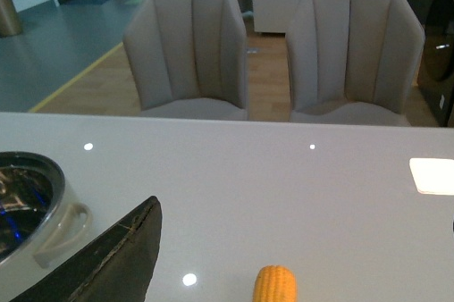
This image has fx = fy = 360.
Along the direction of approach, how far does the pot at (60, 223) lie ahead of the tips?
About 8.4 inches, forward only.
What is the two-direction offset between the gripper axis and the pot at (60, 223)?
Shift 9.9 inches left and 8.5 inches down.
